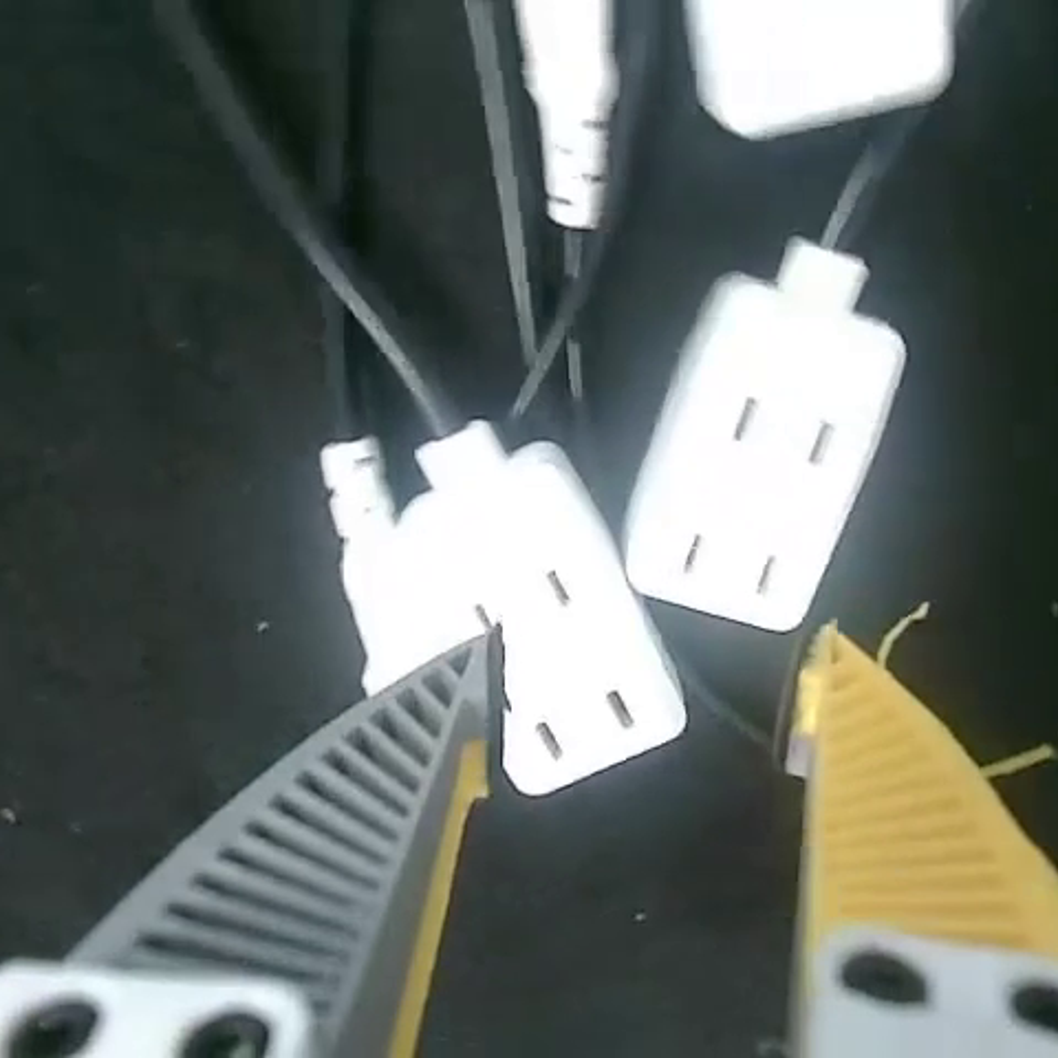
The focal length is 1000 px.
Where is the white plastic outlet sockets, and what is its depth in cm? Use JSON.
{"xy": [763, 472], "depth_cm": 14.4}
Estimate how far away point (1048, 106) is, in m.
0.146
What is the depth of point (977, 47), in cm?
14.2
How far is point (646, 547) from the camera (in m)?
0.147
